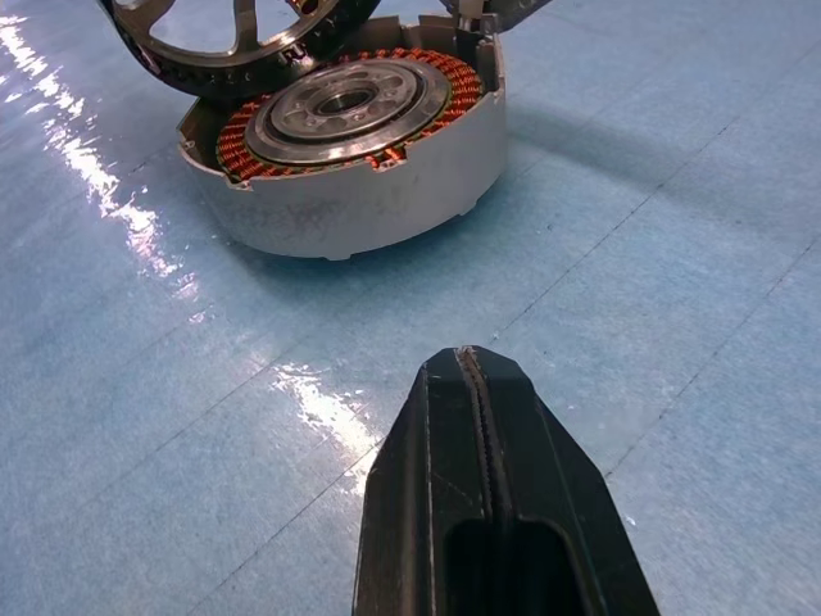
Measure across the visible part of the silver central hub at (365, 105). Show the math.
Actual size: about 6.4 cm
Opposite edges: (246, 139), (449, 83)
Apparent size = sqrt((449 - 246)^2 + (139 - 83)^2) = 211 px
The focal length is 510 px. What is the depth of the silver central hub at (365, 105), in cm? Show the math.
Distance = focal length * actual size / apparent size = 510 * 6.4 / 211 = 15.5 cm
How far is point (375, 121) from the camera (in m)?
0.146
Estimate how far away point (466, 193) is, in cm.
14.7
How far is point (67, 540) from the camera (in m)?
0.122
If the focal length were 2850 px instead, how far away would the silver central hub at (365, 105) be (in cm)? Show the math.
Distance = focal length * actual size / apparent size = 2850 * 6.4 / 211 = 86.4 cm
